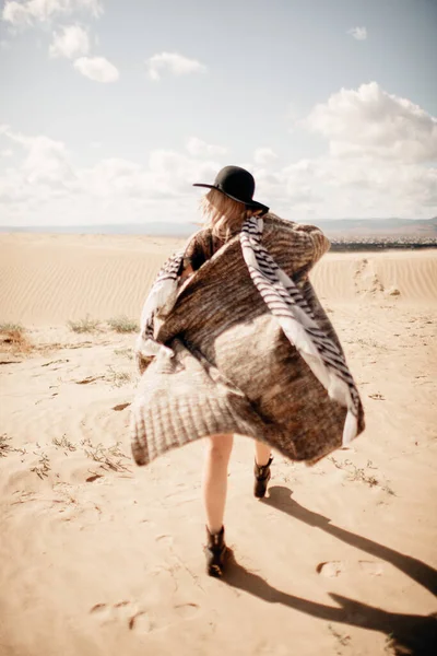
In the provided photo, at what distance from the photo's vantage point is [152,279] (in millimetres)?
16875

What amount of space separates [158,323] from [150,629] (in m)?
1.35

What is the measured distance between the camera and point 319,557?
197 centimetres

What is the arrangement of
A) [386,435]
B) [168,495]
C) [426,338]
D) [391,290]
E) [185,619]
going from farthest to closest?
1. [391,290]
2. [426,338]
3. [386,435]
4. [168,495]
5. [185,619]

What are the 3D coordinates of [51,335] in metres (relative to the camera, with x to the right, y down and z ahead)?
(-4.18, 0.18, 9.00)

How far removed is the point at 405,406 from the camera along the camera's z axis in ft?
12.9

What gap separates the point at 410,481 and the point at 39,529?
250 cm

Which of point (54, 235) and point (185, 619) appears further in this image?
point (54, 235)

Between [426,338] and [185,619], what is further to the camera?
[426,338]

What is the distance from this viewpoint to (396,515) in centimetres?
227

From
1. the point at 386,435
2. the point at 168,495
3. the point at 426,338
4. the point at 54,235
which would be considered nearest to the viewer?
the point at 168,495

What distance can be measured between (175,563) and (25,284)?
16.6 m

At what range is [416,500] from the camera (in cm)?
240

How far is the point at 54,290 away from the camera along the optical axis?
1555 cm

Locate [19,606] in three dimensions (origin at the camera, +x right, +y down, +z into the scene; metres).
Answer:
(-0.94, 1.31, 1.69)

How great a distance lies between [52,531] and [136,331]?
6966 millimetres

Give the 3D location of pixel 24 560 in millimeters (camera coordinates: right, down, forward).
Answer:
(-1051, 1258, 1943)

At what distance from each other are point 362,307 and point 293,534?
10.7 metres

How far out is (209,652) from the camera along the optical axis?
1480mm

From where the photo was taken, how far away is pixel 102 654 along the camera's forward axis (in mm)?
1478

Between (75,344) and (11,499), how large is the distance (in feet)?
18.2

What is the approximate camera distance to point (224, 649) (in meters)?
1.49
